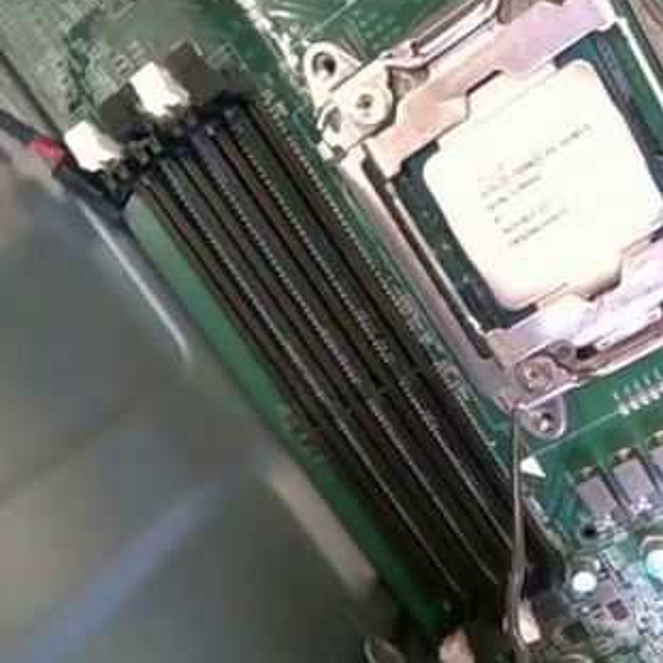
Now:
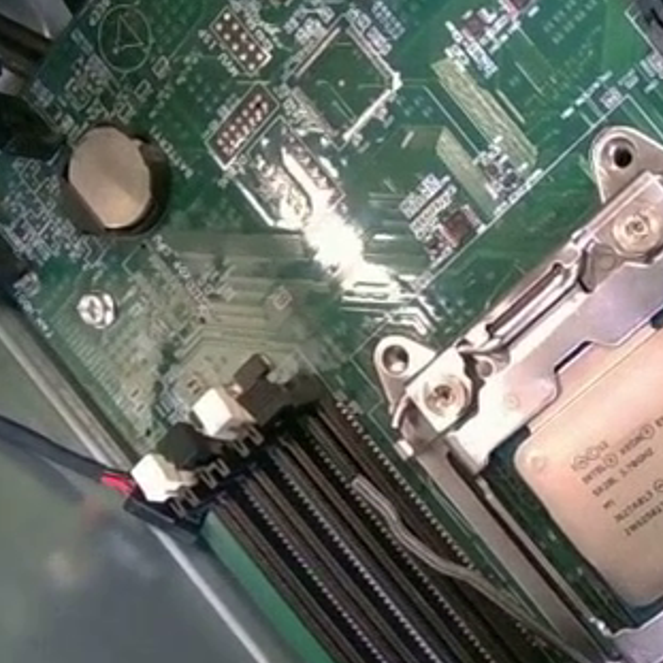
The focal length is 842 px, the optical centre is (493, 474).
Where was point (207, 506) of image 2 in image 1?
[133, 184]
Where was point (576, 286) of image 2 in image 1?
[494, 18]
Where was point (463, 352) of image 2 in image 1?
[388, 66]
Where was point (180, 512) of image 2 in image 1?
[109, 185]
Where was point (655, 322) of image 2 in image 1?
[557, 61]
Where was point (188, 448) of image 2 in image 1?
[123, 121]
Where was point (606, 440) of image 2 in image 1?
[503, 162]
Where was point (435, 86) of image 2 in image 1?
out of view
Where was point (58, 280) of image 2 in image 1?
out of view
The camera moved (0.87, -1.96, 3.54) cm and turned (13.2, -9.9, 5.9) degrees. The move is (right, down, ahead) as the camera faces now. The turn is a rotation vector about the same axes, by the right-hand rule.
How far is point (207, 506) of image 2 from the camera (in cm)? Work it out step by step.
Match in image 1: (133, 184)
Lens distortion: small
With the camera's turn undone = (133, 184) rotated by (-13.2, 9.9, -5.9) degrees = (291, 426)
Disparity in x = 291 − 207 = 84 px
Pixels from centre = 291 − 493 = -202 px
Depth = (focal length × move right − pixels from centre × move ahead) ÷ disparity = (842 × 0.87 − (-202) × 3.54) ÷ 84 = (732.54 − (-715.08)) ÷ 84 = 1447.62 ÷ 84 = 17.2 cm
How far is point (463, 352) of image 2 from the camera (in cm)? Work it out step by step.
Match in image 1: (388, 66)
Lens distortion: small
With the camera's turn undone = (388, 66) rotated by (-13.2, 9.9, -5.9) degrees = (509, 292)
Disparity in y = 292 − 352 = -60 px
Pixels from centre = 292 − 474 = -182 px
Depth = (focal length × move down − pixels from centre × move ahead) ÷ disparity = (842 × (-1.96) − (-182) × 3.54) ÷ (-60) = (-1650.32 − (-644.28)) ÷ (-60) = -1006.04 ÷ (-60) = 16.8 cm
